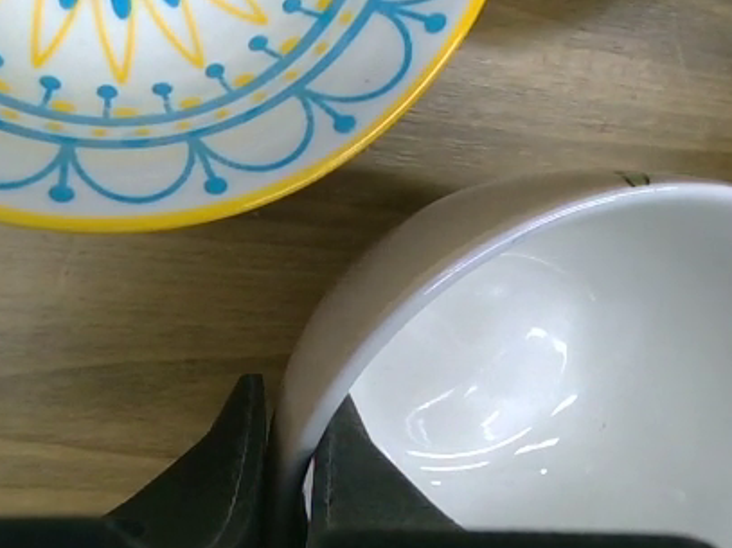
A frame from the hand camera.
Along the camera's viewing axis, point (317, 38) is 12.6 cm out.
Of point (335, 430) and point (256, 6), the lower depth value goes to point (335, 430).
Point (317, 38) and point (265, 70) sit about 1.1 cm from each other.
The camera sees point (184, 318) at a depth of 17.6 cm.
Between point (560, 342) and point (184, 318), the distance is 9.3 cm.
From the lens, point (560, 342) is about 17.2 cm away.
